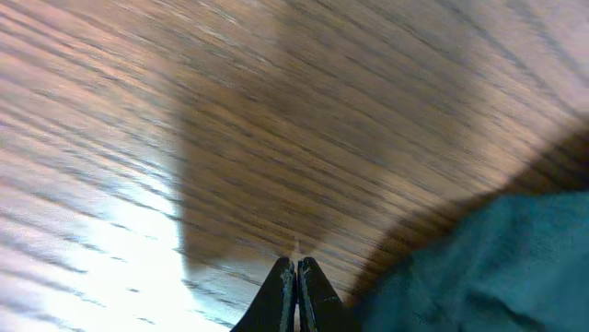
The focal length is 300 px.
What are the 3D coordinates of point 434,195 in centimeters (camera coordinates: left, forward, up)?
(-5.0, 10.9, -1.0)

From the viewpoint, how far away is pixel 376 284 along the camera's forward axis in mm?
112

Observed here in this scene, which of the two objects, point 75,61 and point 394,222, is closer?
point 75,61

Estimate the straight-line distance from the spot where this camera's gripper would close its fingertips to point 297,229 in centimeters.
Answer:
1.4

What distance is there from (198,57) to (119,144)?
35 mm

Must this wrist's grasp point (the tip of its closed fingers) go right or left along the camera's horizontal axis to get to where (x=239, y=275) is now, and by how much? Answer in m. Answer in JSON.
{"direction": "left", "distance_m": 0.019}

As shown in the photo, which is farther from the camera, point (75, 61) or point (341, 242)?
point (341, 242)

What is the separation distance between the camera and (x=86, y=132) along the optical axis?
87mm

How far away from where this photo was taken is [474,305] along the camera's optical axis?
115 mm

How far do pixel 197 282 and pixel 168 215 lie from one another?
2.5 cm

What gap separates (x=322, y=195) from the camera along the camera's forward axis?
0.102m

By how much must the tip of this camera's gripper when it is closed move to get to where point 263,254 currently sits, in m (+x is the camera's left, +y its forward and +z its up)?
(0.010, 0.007, 0.004)

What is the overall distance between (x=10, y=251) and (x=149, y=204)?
0.141ft

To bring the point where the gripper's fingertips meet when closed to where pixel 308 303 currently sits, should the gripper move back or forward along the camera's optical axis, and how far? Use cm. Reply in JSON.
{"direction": "back", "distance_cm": 3.0}

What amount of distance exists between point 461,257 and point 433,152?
0.041m

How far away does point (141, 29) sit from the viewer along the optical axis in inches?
3.32

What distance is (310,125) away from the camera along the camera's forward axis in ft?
0.318

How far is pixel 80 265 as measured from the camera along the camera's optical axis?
0.094 meters

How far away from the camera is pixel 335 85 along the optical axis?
0.096 metres

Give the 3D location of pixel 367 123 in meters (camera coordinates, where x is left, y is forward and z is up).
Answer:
(-0.024, 0.100, 0.014)

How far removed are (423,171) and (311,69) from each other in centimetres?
5.3

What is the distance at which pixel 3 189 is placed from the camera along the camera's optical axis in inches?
3.40

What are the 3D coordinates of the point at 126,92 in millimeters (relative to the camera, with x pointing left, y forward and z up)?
(50, 87, 22)

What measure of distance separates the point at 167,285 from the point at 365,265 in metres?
0.070
